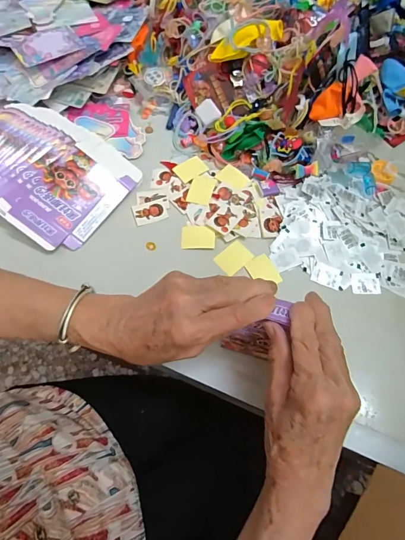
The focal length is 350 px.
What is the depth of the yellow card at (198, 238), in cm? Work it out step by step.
Opposite edges: (181, 237), (215, 237)
Actual size ≈ 4.1 cm
Size in the image = 215 - 181 = 34 px
Depth = focal length · actual size / size in the image = 350 · 4.1 / 34 = 42.2 cm
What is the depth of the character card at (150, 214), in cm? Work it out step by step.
Opposite edges: (133, 216), (166, 208)
Actual size ≈ 4.2 cm
Size in the image = √((166 - 133)² + (216 - 208)²) = 34 px
Depth = focal length · actual size / size in the image = 350 · 4.2 / 34 = 43.2 cm
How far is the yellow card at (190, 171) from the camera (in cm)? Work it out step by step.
Opposite edges: (177, 176), (203, 161)
Actual size ≈ 3.9 cm
Size in the image = √((203 - 177)² + (176 - 161)²) = 30 px
Depth = focal length · actual size / size in the image = 350 · 3.9 / 30 = 45.5 cm
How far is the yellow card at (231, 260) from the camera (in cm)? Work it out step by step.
Opposite edges: (221, 270), (245, 247)
Actual size ≈ 3.9 cm
Size in the image = √((245 - 221)² + (270 - 247)²) = 33 px
Depth = focal length · actual size / size in the image = 350 · 3.9 / 33 = 41.4 cm
